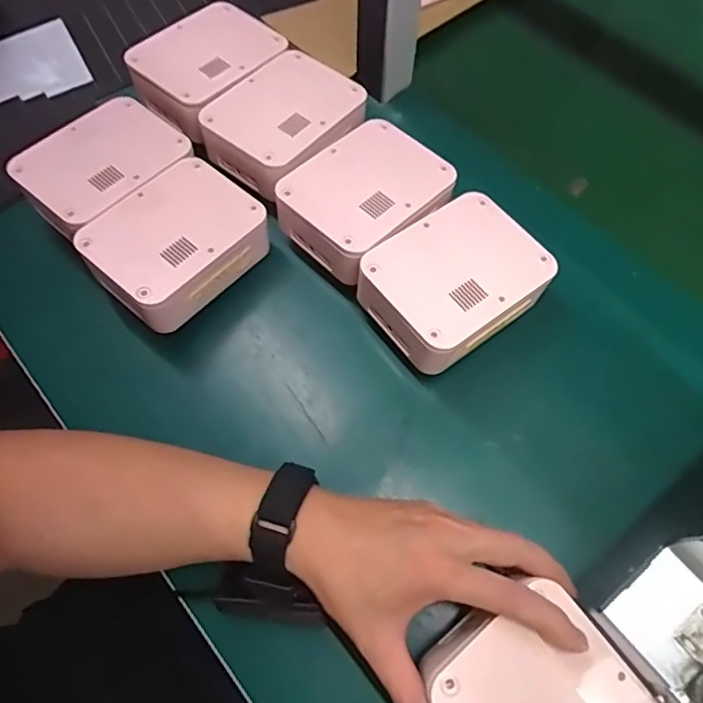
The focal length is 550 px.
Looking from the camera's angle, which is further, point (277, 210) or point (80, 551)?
point (277, 210)

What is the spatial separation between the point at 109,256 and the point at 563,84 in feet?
1.50

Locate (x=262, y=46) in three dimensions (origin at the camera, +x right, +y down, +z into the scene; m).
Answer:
(-0.082, -0.281, 0.505)

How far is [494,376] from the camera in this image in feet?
1.41

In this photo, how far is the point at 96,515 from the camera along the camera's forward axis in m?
0.33

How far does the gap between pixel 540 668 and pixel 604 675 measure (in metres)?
0.04

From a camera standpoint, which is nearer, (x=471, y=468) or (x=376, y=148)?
(x=471, y=468)

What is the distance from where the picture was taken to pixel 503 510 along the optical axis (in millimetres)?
391

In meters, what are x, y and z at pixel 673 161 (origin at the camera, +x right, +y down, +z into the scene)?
(0.309, -0.183, 0.527)

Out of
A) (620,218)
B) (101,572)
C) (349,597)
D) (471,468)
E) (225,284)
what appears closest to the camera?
(349,597)

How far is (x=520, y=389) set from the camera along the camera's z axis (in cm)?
42.8

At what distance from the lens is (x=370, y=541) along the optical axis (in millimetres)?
316

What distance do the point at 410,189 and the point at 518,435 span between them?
8.20 inches

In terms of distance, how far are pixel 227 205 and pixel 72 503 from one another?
246 mm

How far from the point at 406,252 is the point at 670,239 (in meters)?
0.27

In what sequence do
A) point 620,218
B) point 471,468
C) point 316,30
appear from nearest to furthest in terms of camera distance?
point 471,468 → point 620,218 → point 316,30

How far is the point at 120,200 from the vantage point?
44.2 centimetres

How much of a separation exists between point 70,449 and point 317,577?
0.594 ft

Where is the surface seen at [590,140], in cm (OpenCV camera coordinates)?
(22.7, -20.0, 52.1)

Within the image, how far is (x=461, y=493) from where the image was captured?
40.0cm

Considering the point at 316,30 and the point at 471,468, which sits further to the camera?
the point at 316,30

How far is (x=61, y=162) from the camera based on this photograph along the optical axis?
1.581 ft

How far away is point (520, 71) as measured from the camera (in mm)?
542
